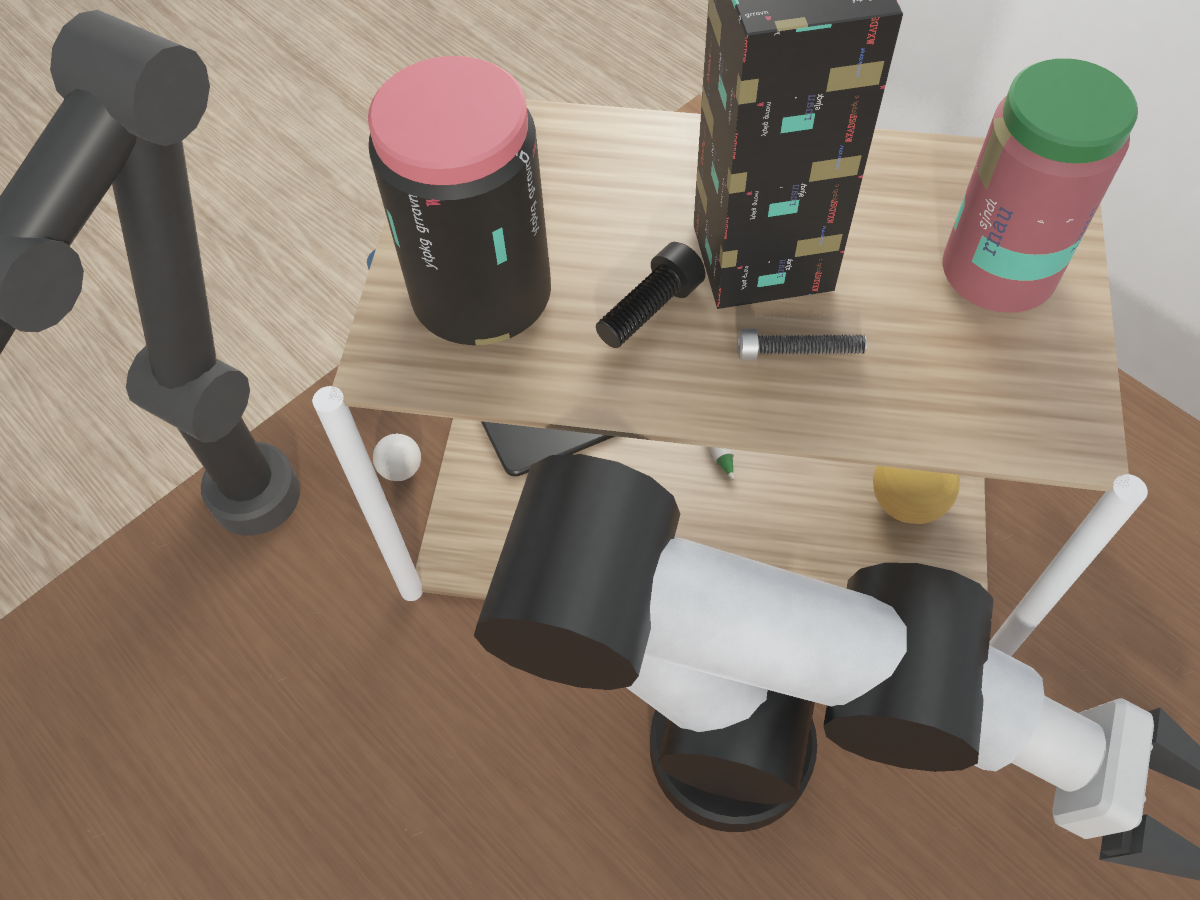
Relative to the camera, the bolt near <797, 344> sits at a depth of 642mm.
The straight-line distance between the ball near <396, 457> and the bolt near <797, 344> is 396mm.
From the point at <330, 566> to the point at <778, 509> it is 369mm.
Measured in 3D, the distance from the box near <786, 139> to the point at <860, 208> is 168mm.
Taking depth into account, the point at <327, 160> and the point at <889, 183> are 1507mm apart.
